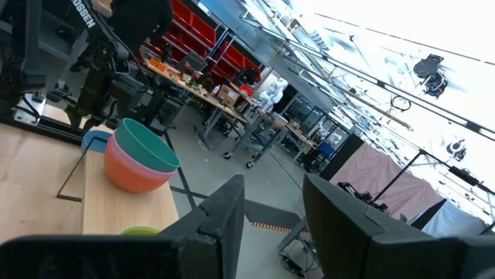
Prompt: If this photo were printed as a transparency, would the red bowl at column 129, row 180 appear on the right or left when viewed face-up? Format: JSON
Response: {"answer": "left"}

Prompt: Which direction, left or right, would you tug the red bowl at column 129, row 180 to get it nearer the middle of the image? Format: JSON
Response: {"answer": "right"}

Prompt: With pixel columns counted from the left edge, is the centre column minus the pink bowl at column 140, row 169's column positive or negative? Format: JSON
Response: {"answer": "positive"}

